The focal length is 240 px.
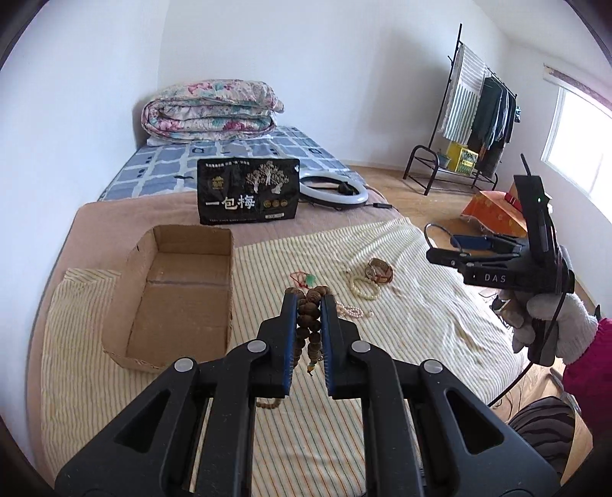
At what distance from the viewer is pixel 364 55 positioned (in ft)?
4.608

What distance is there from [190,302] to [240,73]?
1560mm

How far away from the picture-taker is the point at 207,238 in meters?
0.407

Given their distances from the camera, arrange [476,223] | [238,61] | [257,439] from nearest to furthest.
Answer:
[257,439] < [238,61] < [476,223]

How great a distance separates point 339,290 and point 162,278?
0.317 meters

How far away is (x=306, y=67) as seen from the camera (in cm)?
136.8

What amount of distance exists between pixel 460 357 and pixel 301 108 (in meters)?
1.777

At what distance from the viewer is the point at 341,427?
0.228m

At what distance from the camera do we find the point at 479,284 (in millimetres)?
166

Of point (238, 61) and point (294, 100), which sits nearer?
point (238, 61)

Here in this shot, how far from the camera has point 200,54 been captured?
3.454 ft

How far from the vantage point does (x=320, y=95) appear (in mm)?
1554

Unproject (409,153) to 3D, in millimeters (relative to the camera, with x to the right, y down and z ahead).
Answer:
(1067, -917, 2170)

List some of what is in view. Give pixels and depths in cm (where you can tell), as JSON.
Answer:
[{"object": "ring light", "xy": [333, 189]}, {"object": "orange box", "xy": [493, 214], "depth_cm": 130.9}, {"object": "green pendant", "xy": [309, 279], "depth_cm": 42.5}, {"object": "brown wooden bead string", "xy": [308, 323]}, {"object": "open cardboard box", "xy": [184, 291], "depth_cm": 34.7}, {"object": "black snack bag", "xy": [248, 195], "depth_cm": 51.0}]

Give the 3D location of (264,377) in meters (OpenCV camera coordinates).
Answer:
(-0.013, 0.043, 0.064)

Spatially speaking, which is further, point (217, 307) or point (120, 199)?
point (120, 199)

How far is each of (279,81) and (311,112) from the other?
358mm

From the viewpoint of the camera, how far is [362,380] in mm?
63
